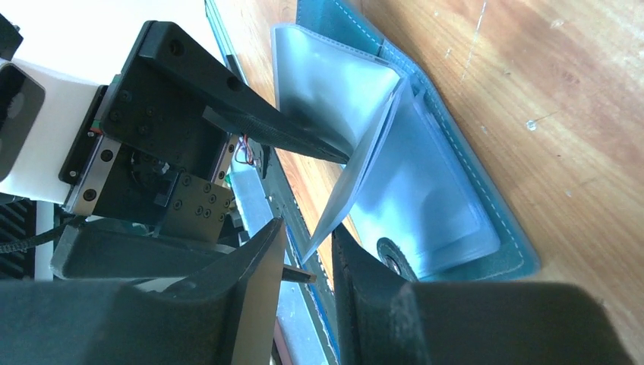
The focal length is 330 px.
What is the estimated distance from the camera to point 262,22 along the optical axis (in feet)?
1.05

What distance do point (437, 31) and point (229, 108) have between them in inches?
4.23

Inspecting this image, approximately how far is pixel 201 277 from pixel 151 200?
0.385 ft

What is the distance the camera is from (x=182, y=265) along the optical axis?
0.16 m

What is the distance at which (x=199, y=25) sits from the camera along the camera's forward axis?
0.66m

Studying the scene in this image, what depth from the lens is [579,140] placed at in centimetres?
8.3

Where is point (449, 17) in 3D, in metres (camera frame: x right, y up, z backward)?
(0.045, 0.056, -0.112)

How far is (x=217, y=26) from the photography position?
57.4 cm

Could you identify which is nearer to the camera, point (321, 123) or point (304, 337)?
point (321, 123)

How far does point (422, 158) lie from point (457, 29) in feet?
0.16

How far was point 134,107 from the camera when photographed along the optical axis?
0.511 feet

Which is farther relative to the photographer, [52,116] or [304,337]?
[304,337]

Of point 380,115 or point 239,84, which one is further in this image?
point 239,84

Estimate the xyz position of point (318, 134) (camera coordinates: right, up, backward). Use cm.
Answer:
(0.0, 2.6, -19.0)

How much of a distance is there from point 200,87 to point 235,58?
364mm

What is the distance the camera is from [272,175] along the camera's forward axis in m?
0.43

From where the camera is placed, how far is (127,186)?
0.17 metres
